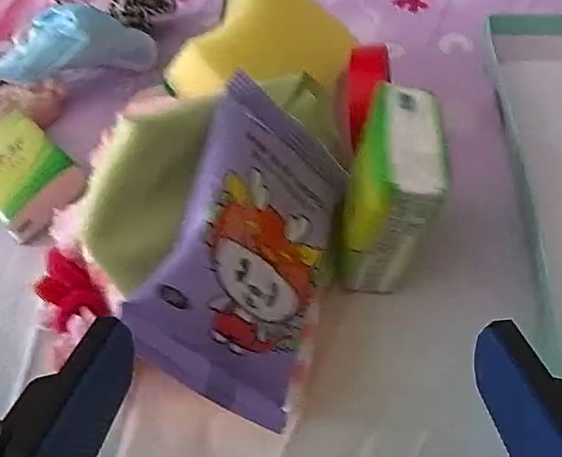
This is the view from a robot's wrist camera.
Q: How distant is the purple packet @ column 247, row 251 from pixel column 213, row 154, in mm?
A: Around 29 mm, point to point.
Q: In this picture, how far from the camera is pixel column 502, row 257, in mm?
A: Looks like 199 mm.
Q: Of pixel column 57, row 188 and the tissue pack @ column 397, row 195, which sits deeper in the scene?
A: Pixel column 57, row 188 is deeper.
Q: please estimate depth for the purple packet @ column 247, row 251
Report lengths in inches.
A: Approximately 6.0 in.
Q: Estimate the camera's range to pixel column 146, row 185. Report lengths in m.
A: Its depth is about 0.157 m.
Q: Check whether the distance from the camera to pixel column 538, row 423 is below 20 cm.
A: yes
